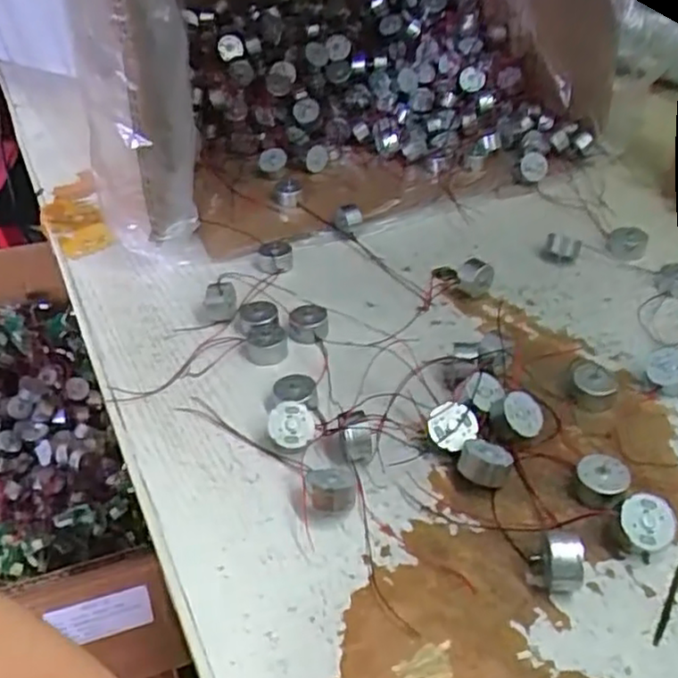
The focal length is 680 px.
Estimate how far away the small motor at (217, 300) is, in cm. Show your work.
Endpoints: (219, 281), (219, 322)
Real size ≈ 2.6 cm
Size in the image = 322 - 281 = 41 px
Depth = focal length * real size / size in the image = 680 * 2.6 / 41 = 43.1 cm
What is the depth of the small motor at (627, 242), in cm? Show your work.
Endpoints: (605, 244), (647, 244)
Real size ≈ 3.0 cm
Size in the image = 647 - 605 = 42 px
Depth = focal length * real size / size in the image = 680 * 3.0 / 42 = 48.6 cm
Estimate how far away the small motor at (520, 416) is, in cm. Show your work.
Endpoints: (489, 416), (544, 416)
Real size ≈ 2.8 cm
Size in the image = 544 - 489 = 55 px
Depth = focal length * real size / size in the image = 680 * 2.8 / 55 = 34.6 cm
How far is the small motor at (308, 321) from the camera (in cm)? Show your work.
Endpoints: (308, 304), (308, 344)
Real size ≈ 2.5 cm
Size in the image = 344 - 304 = 40 px
Depth = focal length * real size / size in the image = 680 * 2.5 / 40 = 42.5 cm
